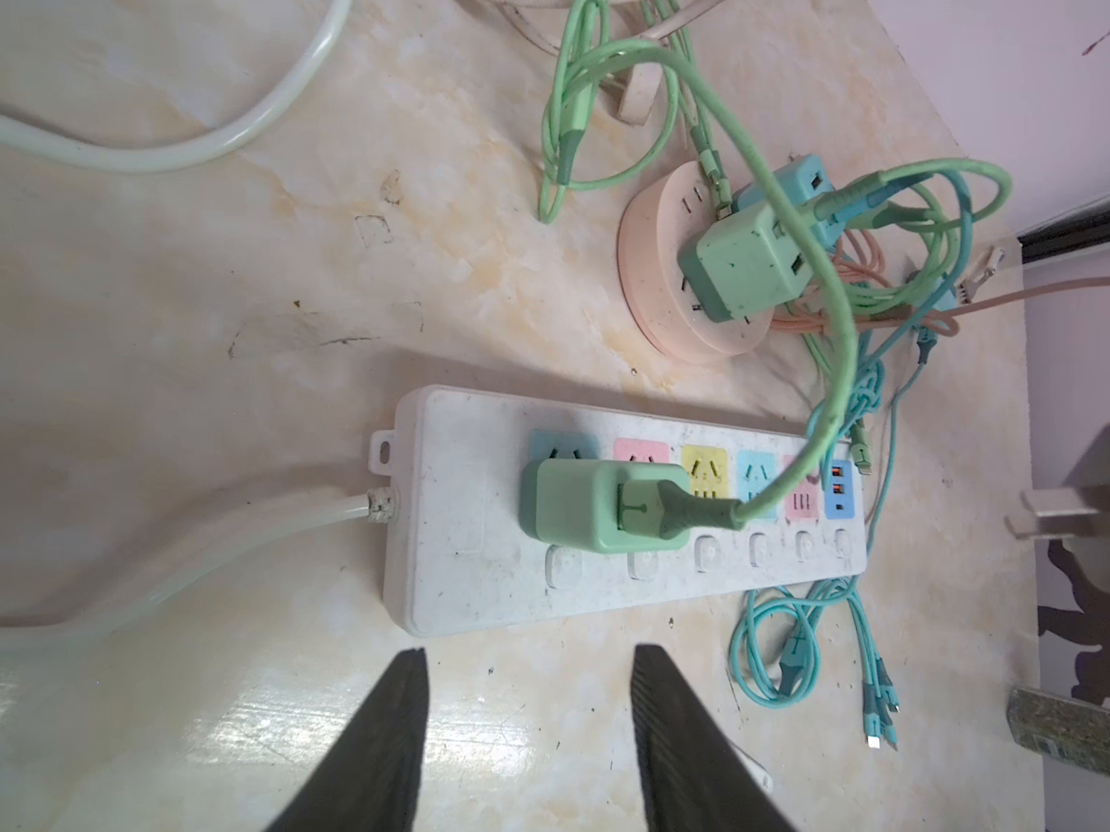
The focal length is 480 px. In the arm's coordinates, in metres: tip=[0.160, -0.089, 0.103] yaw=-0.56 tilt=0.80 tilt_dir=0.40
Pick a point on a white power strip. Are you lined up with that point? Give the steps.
White power strip: pixel (474, 575)
Where the gripper would land if it went straight down: (414, 608)
Gap right in the picture ≈ 0.021 m
Gap up in the picture ≈ 0.007 m
Picture right, in the arm's axes = (cos(yaw), sin(yaw)) = (cos(-0.56), sin(-0.56)) = (0.847, -0.531)
Picture up, in the arm's axes = (-sin(yaw), cos(yaw)) = (0.531, 0.847)
Move = gap right × picture right + gap up × picture up = 0.021 × (0.847, -0.531) + 0.007 × (0.531, 0.847) = (0.022, -0.005) m
Goal = tip + move = (0.160, -0.089) + (0.022, -0.005) = (0.182, -0.094) m
Distance to move = √(0.022² + (-0.005)²) = 0.023 m
Lined up (within 0.02 m)? 0.023 ≥ 0.02, so no
